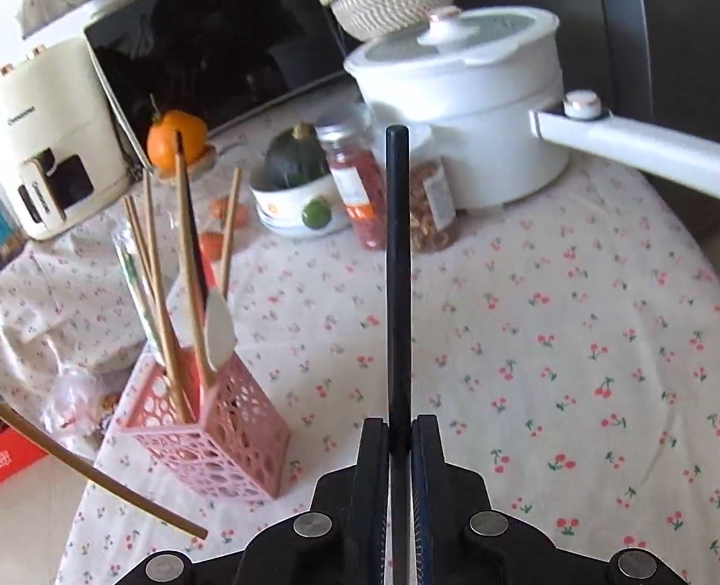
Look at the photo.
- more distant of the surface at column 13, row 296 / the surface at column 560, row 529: The surface at column 13, row 296
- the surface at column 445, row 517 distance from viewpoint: 3in
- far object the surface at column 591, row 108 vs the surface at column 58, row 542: The surface at column 58, row 542
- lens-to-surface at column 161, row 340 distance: 13in
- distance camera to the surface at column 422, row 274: 18in
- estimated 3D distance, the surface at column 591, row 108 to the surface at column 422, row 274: 9in
